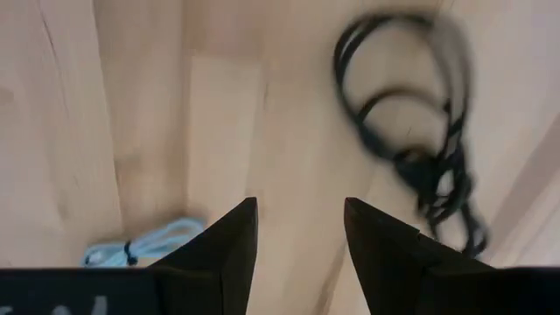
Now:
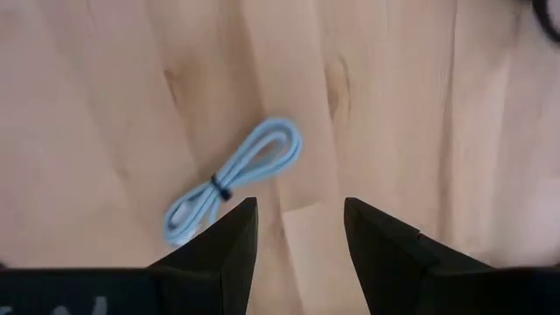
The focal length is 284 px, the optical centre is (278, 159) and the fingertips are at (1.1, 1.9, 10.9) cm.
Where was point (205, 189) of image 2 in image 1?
[118, 250]
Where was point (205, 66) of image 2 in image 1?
[146, 166]
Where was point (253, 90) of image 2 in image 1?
[180, 192]
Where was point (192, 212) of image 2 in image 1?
[104, 262]
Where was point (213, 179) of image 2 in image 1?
[126, 247]
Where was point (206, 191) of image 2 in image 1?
[118, 252]
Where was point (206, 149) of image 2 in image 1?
[133, 218]
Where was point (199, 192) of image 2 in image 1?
[113, 250]
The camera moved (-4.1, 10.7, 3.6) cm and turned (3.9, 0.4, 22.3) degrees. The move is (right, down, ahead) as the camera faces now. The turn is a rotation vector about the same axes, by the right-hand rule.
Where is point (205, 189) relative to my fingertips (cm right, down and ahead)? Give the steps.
In image 1: (118, 250)
Lens distortion: small
With the camera's turn undone = (118, 250) rotated by (-3.9, -0.4, -22.3) degrees = (162, 329)
Shift in y = 329 - 189 = 140 px
Pixels from centre = 329 - 159 = 170 px
Depth = (focal length × move down - pixels from centre × move ahead) / shift = (284 × 10.7 - 170 × 3.6) / 140 = (3038.8 - 612) / 140 = 2426.8 / 140 = 17.3 cm
Right of the camera = (x - centre x) × depth / focal length = (205 - 278) × 17.3 / 284 = -4.4 cm
Down from the camera = (y - centre y) × depth / focal length = (189 - 159) × 17.3 / 284 = 1.8 cm
From the fingertips = (right, down, depth) - fingertips = (-4.4, 1.8, 17.3) - (1.1, 1.9, 10.9) = (-5.5, -0.1, 6.4) cm
Between the fingers? no
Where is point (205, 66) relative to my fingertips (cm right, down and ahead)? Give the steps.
In image 1: (146, 166)
Lens distortion: small
With the camera's turn undone = (146, 166) rotated by (-3.9, -0.4, -22.3) degrees = (159, 236)
Shift in y = 236 - 66 = 170 px
Pixels from centre = 236 - 159 = 77 px
Depth = (focal length × move down - pixels from centre × move ahead) / shift = (284 × 10.7 - 77 × 3.6) / 170 = (3038.8 - 277.2) / 170 = 2761.6 / 170 = 16.2 cm
Right of the camera = (x - centre x) × depth / focal length = (205 - 278) × 16.2 / 284 = -4.2 cm
Down from the camera = (y - centre y) × depth / focal length = (66 - 159) × 16.2 / 284 = -5.3 cm
From the fingertips = (right, down, depth) - fingertips = (-4.2, -5.3, 16.2) - (1.1, 1.9, 10.9) = (-5.3, -7.2, 5.3) cm
Between the fingers? no
